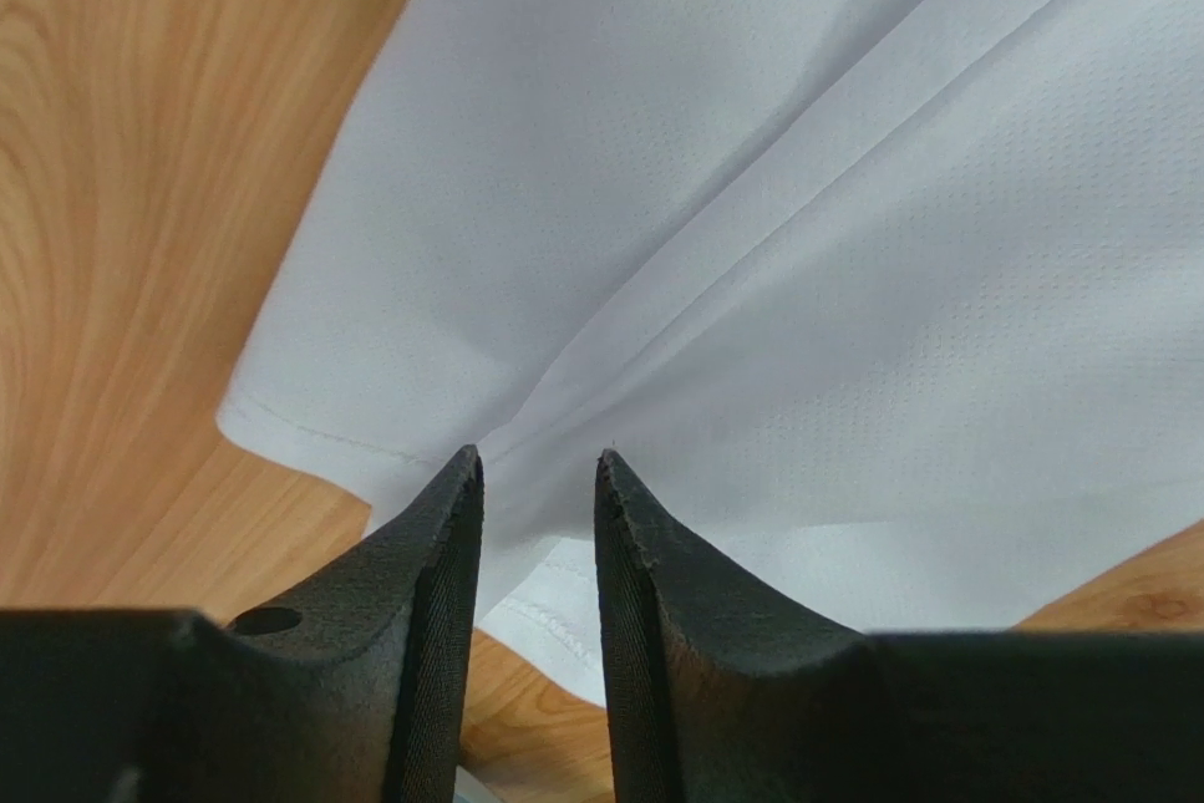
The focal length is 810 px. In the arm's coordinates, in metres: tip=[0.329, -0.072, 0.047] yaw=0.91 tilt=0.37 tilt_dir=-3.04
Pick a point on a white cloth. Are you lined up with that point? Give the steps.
White cloth: pixel (821, 203)
Going straight down, the gripper lands at: (571, 386)
Offset right in the image ≈ 0.042 m
Offset up in the image ≈ 0.044 m
Image right, in the arm's axes = (cos(yaw), sin(yaw)) = (cos(0.91), sin(0.91)) = (0.614, 0.790)
Image up, in the arm's axes = (-sin(yaw), cos(yaw)) = (-0.790, 0.614)
Move = offset right * image right + offset up * image up = 0.042 * (0.614, 0.790) + 0.044 * (-0.790, 0.614) = (-0.009, 0.060) m
New position = tip + move = (0.329, -0.072) + (-0.009, 0.060) = (0.320, -0.012) m
Length of the move = sqrt((-0.009)^2 + 0.060^2) = 0.061 m
Lined up (within 0.02 m)? 0.061 >= 0.02, so no
